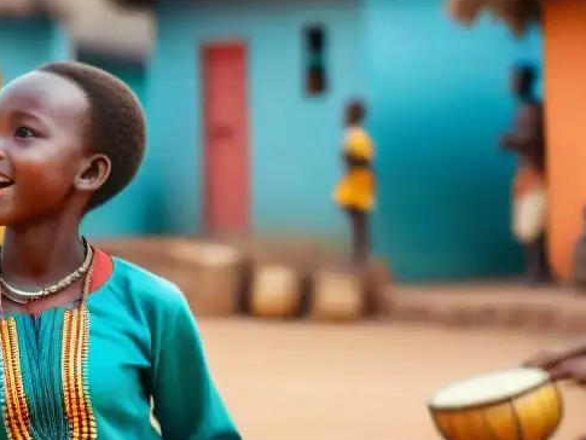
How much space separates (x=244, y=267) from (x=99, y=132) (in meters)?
13.3

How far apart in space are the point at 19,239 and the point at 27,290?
7cm

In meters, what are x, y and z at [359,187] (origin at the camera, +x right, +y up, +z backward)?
(0.57, 0.28, -16.01)

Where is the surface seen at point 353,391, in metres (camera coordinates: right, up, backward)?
(0.32, -0.92, -10.00)

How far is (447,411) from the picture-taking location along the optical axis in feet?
23.9

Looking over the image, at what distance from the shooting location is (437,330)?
13.8m

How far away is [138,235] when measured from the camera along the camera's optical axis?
2009 centimetres

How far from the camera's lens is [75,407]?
2514 mm

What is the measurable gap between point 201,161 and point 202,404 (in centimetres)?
1580

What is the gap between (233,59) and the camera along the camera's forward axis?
59.0 feet

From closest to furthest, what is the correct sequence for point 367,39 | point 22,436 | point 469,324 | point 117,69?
point 22,436
point 469,324
point 367,39
point 117,69

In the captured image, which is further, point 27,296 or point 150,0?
point 150,0

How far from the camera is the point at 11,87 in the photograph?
2.63m

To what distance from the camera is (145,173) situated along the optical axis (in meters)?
19.5

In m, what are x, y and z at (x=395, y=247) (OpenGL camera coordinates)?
(0.92, -0.24, -16.69)

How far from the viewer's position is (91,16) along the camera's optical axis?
22.7 m

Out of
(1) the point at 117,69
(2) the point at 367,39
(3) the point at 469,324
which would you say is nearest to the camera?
(3) the point at 469,324

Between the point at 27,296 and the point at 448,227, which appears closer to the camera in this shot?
the point at 27,296

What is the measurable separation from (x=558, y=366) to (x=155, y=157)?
1243 cm

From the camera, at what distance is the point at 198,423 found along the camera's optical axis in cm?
264

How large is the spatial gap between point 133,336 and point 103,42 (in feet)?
66.7

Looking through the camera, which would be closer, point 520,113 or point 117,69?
point 520,113

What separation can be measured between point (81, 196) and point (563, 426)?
6116 mm
